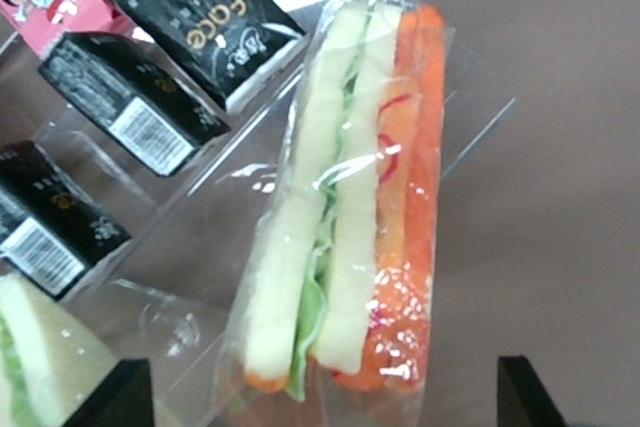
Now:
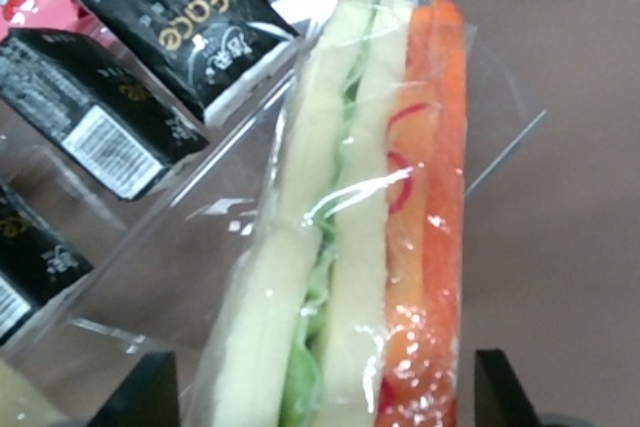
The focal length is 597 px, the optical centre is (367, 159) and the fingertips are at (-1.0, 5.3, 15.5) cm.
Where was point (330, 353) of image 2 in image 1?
[333, 285]
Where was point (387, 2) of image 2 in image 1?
[380, 9]
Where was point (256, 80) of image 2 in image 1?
[270, 73]
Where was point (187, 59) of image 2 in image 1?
[211, 56]
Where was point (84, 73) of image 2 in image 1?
[125, 69]
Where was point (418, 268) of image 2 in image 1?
[401, 223]
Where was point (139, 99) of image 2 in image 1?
[171, 91]
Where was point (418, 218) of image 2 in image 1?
[402, 185]
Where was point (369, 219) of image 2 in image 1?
[363, 186]
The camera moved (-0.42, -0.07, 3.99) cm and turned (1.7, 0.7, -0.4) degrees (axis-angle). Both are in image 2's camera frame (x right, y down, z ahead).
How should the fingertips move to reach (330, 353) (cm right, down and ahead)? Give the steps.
In image 1: (333, 285)
Lens distortion: small
Without the rotation = (333, 285) rotated by (-1.7, -0.7, 0.4) degrees = (324, 303)
Disparity in y = 303 - 353 = -50 px
Pixels from centre = 303 - 159 = 144 px
Depth = (focal length * move down - pixels from centre * move ahead) / disparity = (597 * (-0.07) - 144 * 3.99) / (-50) = (-41.79 - 574.56) / (-50) = -616.35 / (-50) = 12.3 cm
Right of the camera = (x - centre x) * depth / focal length = (330 - 367) * 12.3 / 597 = -0.8 cm
Down from the camera = (y - centre y) * depth / focal length = (353 - 159) * 12.3 / 597 = 4.0 cm
From the fingertips = (right, down, depth) - fingertips = (-0.8, 4.0, 12.3) - (-1.0, 5.3, 15.5) = (0.2, -1.3, -3.2) cm
Between the fingers? maybe
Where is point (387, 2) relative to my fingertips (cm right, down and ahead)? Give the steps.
In image 1: (380, 9)
Lens distortion: small
Without the rotation = (380, 9) rotated by (-1.7, -0.7, 0.4) degrees = (374, 28)
Disparity in y = 28 - 2 = 26 px
Pixels from centre = 28 - 159 = -131 px
Depth = (focal length * move down - pixels from centre * move ahead) / disparity = (597 * (-0.07) - (-131) * 3.99) / 26 = (-41.79 - (-522.69)) / 26 = 480.9 / 26 = 18.5 cm
Right of the camera = (x - centre x) * depth / focal length = (387 - 367) * 18.5 / 597 = 0.6 cm
Down from the camera = (y - centre y) * depth / focal length = (2 - 159) * 18.5 / 597 = -4.9 cm
From the fingertips = (right, down, depth) - fingertips = (0.6, -4.9, 18.5) - (-1.0, 5.3, 15.5) = (1.6, -10.2, 3.0) cm
Between the fingers? no
